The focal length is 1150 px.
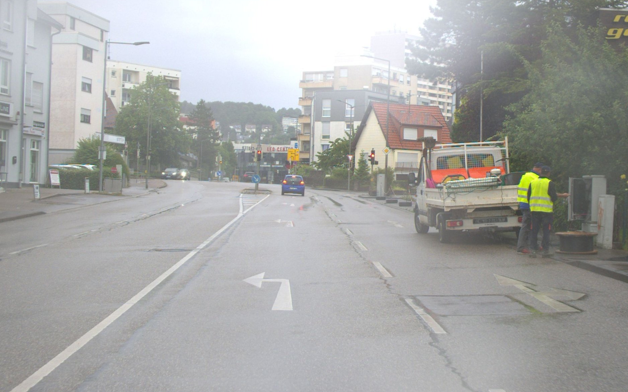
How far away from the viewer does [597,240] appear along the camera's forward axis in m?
21.5

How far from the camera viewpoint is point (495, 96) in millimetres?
42410

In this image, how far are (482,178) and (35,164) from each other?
4117cm

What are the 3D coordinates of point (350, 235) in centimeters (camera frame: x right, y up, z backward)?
(90, -96, -2822)

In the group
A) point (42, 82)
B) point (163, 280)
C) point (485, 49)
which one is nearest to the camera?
point (163, 280)

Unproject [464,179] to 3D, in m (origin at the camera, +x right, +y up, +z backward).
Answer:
(3.42, 0.38, -26.15)

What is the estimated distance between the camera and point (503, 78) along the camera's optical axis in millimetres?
44645

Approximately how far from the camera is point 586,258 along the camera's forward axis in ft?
68.0

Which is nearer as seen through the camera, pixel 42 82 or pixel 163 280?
pixel 163 280

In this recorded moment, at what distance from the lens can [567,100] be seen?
30356mm

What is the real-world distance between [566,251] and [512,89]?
21.8 metres

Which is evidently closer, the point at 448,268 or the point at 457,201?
the point at 448,268

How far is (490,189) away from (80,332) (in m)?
14.5

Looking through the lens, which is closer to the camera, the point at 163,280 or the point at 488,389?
the point at 488,389

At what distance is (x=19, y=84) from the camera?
5386cm

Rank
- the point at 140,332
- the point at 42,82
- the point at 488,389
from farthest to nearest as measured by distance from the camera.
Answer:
the point at 42,82 → the point at 140,332 → the point at 488,389

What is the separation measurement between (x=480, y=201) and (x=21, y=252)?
9432 mm

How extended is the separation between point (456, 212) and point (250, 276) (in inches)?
398

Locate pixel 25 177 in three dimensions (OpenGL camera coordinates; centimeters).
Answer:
(-1375, 85, -5463)

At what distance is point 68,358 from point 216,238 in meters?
16.6

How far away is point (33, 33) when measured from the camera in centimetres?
5496

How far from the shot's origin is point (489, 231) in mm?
24608

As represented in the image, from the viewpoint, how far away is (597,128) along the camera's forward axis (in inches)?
944
